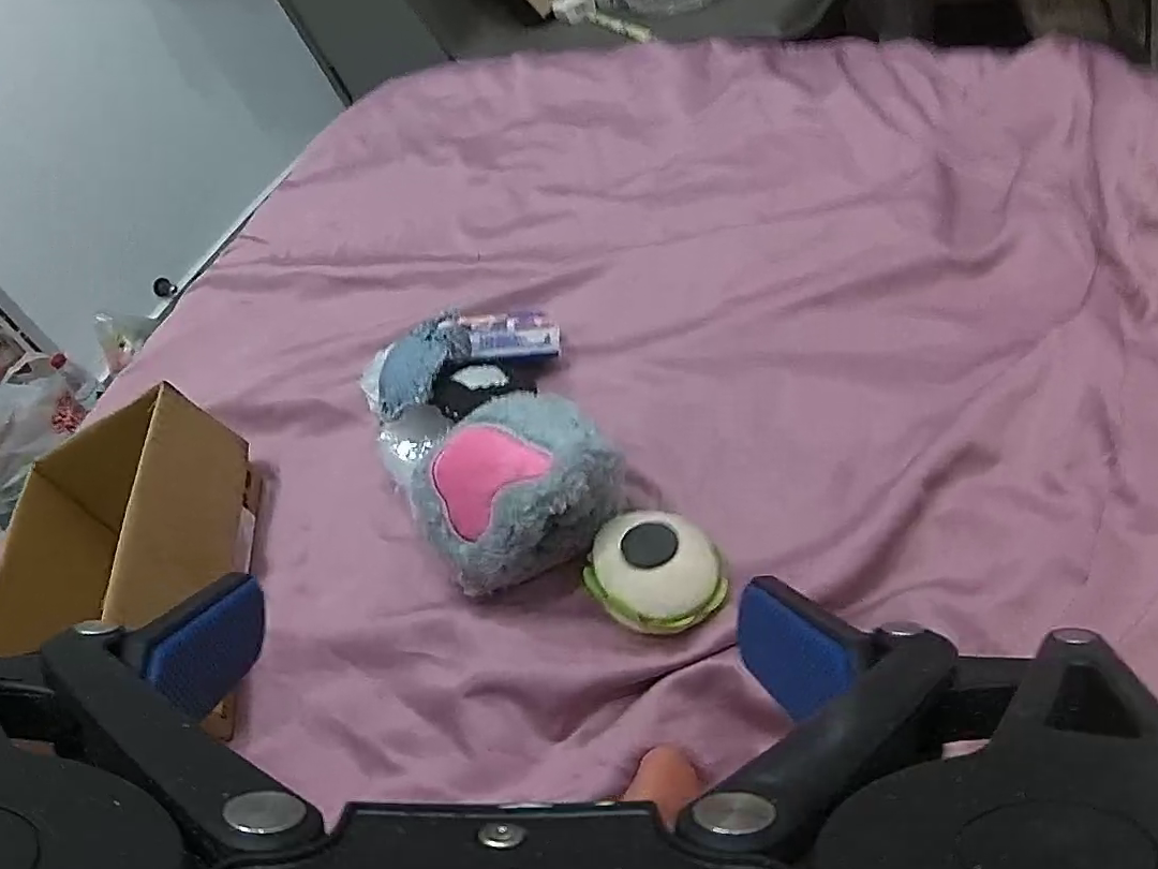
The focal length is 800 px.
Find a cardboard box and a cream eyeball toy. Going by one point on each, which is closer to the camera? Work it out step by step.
Cardboard box: at (147, 502), depth: about 38.1 cm
Cream eyeball toy: at (653, 570), depth: about 30.0 cm
Depths: 30.0 < 38.1
Closer to the camera: cream eyeball toy
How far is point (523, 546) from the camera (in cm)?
30.8
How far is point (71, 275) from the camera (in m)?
1.41
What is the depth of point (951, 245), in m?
0.36
